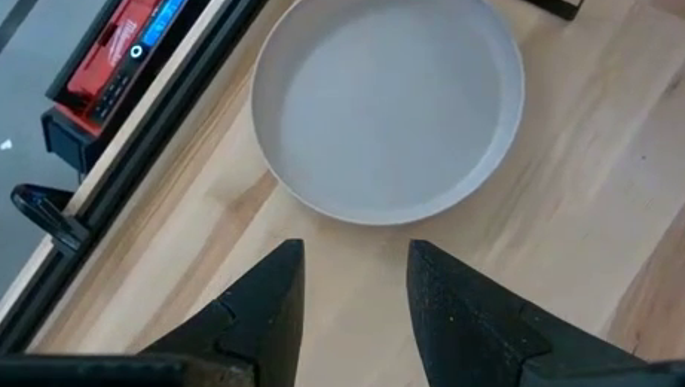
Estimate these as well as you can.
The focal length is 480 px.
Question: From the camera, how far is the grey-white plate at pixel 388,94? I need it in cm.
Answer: 34.7 cm

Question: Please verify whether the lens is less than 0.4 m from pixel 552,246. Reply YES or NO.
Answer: YES

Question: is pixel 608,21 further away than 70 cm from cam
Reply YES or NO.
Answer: NO

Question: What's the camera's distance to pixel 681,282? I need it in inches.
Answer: 11.6 in

